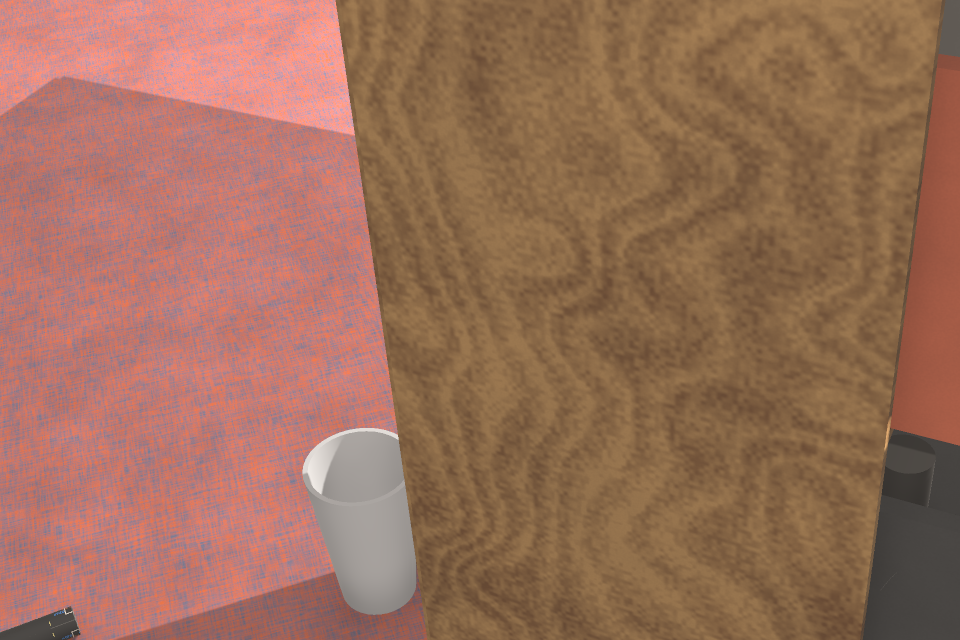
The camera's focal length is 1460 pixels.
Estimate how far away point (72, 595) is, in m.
0.915
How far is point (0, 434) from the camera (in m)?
1.044
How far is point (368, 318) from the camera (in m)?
1.121
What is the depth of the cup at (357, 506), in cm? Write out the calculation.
True size ≈ 11.3 cm
Opposite edges: (346, 431), (373, 614)
Apparent size = sqrt((373 - 346)^2 + (614 - 431)^2) = 185 px
Depth = focal length * true size / apparent size = 1460 * 11.3 / 185 = 89.2 cm
